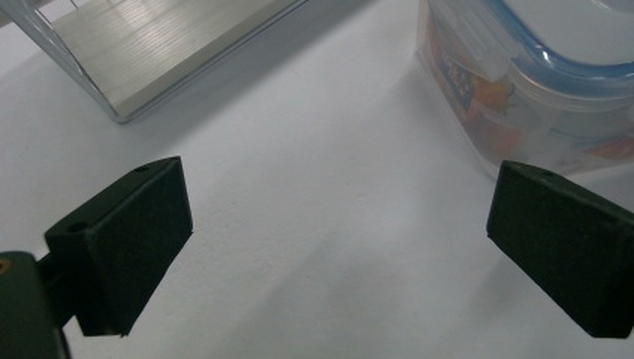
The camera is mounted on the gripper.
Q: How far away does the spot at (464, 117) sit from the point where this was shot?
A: It's roughly 0.149m from the lens.
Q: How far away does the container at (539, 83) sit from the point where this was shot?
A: It's roughly 0.090m from the lens.
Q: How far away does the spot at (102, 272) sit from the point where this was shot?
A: It's roughly 0.060m from the lens.
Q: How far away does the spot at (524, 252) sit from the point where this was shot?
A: It's roughly 0.082m from the lens.
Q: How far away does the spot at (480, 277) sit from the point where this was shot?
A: It's roughly 0.124m from the lens.
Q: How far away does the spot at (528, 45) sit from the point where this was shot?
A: It's roughly 0.091m from the lens.
